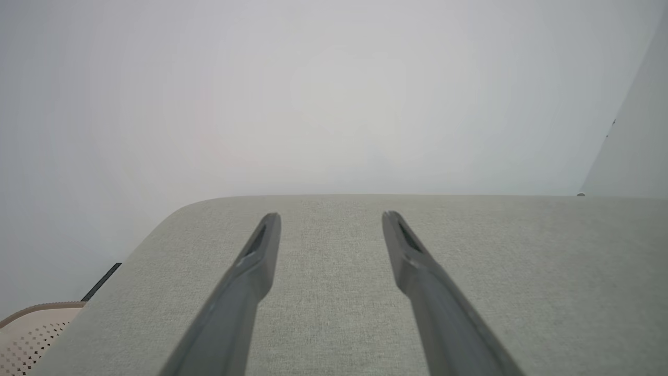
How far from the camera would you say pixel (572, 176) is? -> Around 65.0 cm
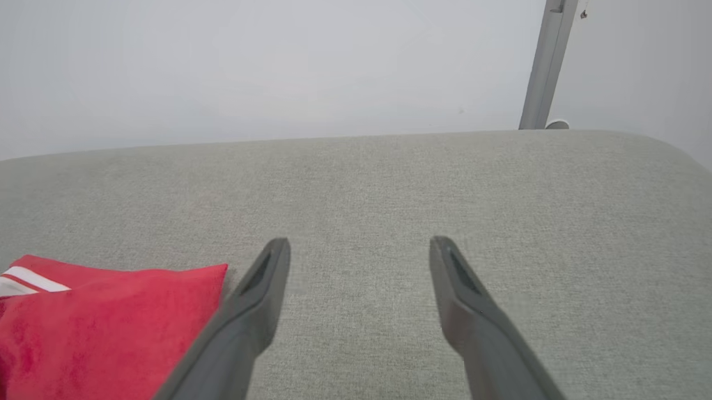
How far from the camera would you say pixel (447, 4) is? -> Around 49.5 cm
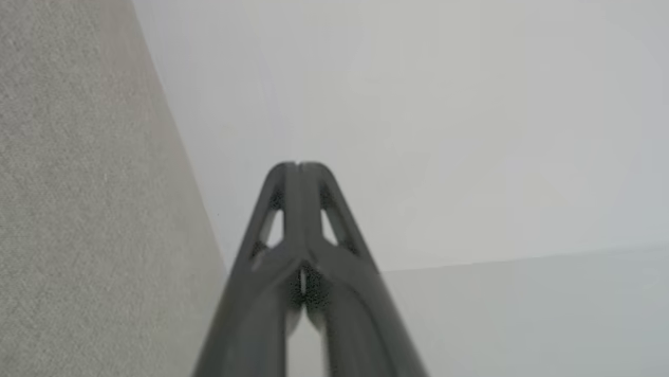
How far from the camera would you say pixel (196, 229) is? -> Around 42.0 cm
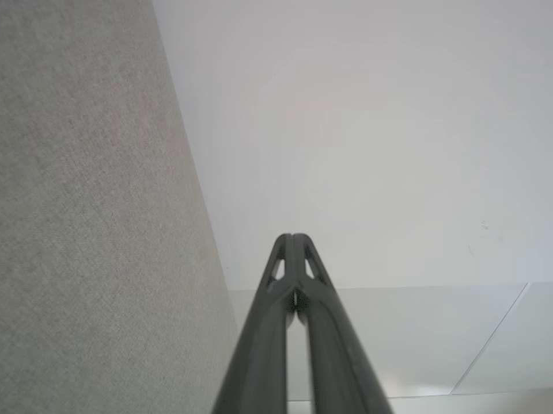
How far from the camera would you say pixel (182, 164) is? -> Around 32.4 cm
